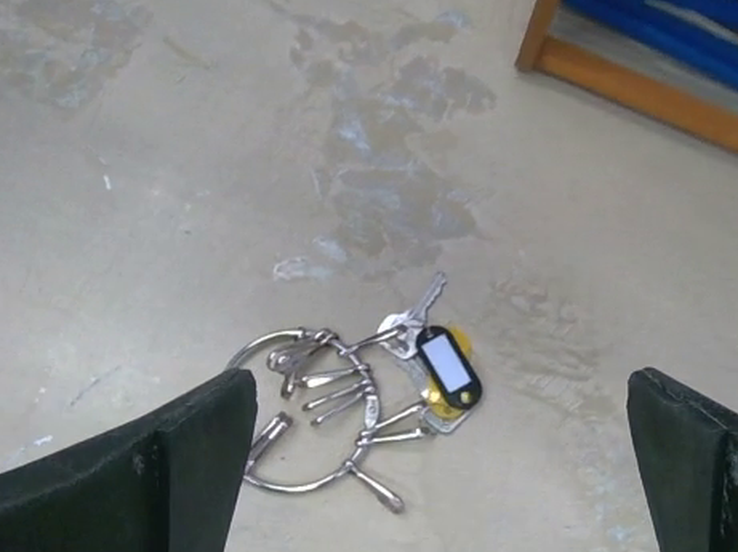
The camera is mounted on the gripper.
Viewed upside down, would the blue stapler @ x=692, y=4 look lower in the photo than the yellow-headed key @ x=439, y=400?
yes
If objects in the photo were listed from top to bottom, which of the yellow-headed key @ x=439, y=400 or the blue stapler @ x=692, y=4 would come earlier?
the blue stapler
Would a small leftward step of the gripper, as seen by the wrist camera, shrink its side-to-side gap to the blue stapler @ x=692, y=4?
no
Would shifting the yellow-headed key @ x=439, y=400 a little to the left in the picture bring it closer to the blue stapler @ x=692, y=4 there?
no
